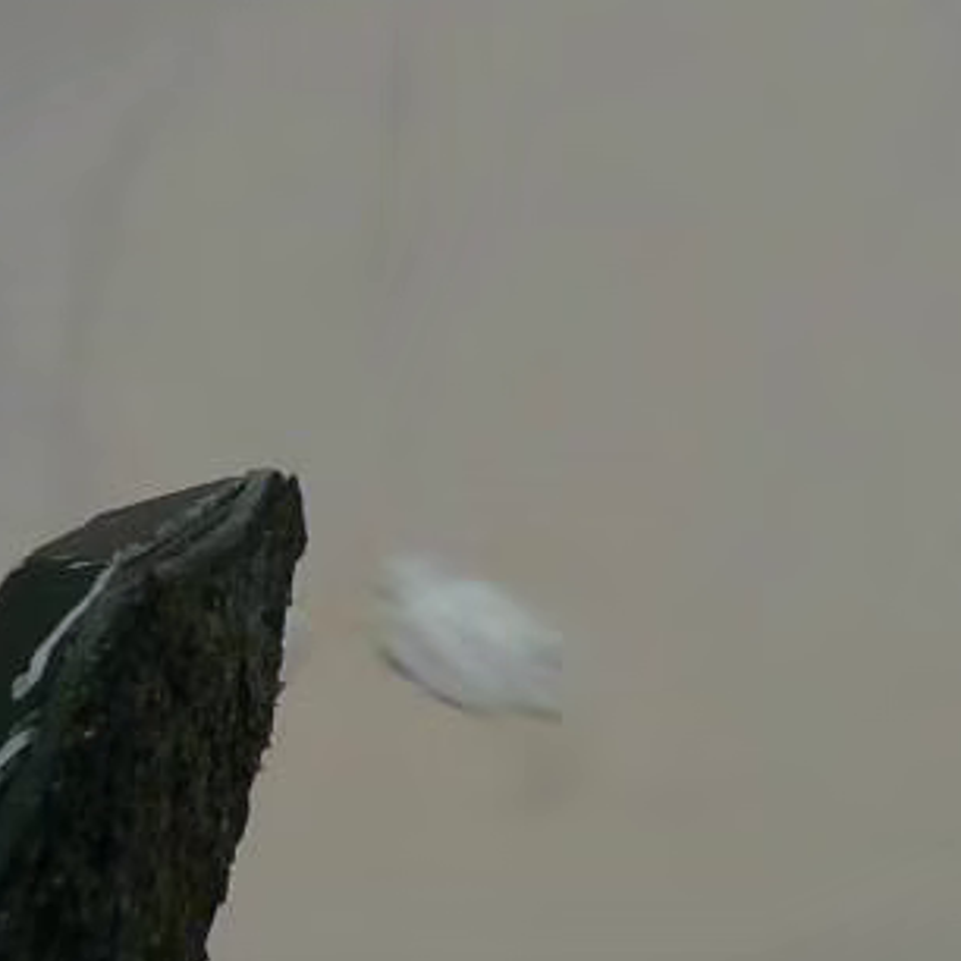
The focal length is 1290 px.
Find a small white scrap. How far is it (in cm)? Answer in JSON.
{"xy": [460, 639], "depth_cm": 44.1}
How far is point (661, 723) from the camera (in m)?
0.428
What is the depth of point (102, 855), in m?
0.068
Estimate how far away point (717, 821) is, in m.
0.405
